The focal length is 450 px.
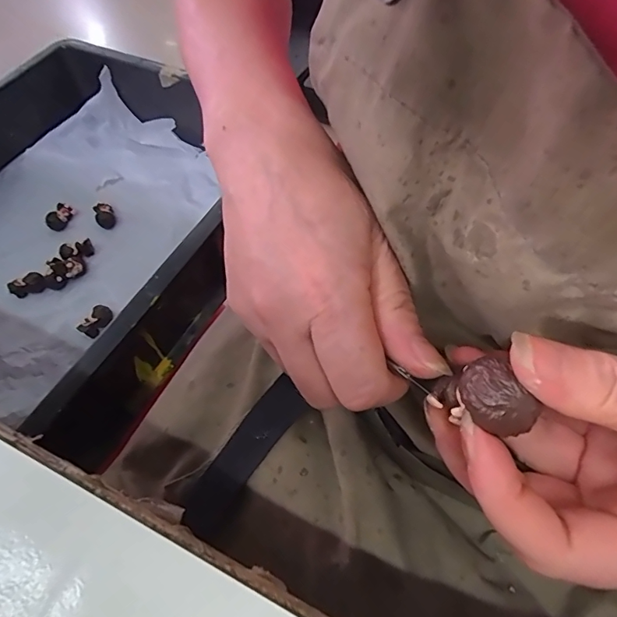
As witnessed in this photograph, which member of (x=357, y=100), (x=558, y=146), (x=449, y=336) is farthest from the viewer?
(x=449, y=336)

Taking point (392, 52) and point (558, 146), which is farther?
point (392, 52)

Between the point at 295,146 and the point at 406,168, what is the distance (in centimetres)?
4.9

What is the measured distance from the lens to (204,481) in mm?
241

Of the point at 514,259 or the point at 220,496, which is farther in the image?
the point at 220,496

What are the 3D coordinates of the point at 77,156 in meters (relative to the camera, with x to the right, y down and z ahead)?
(-0.326, -0.214, 0.637)

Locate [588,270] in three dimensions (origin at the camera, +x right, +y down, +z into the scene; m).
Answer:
(0.080, -0.011, 0.129)

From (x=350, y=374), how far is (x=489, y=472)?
5.4 centimetres

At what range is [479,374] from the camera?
0.460 feet

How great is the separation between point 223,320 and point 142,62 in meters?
0.447

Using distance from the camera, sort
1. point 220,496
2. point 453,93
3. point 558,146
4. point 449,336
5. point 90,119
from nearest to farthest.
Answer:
point 558,146
point 453,93
point 449,336
point 220,496
point 90,119

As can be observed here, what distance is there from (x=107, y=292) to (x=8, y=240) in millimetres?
151

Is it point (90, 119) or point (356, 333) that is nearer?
point (356, 333)

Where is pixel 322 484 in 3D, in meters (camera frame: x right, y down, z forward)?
(0.007, 0.090, 0.231)

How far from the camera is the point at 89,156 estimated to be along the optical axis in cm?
64.3

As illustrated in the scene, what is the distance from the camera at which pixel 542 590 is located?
0.246 meters

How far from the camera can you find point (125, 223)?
61.5cm

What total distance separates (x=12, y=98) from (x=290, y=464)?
2.175 feet

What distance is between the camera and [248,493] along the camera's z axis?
230 mm

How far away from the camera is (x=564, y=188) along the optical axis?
11.8 cm

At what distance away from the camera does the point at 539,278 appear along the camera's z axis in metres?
0.141

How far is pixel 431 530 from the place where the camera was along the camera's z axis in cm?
22.5

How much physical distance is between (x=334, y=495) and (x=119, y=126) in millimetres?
624
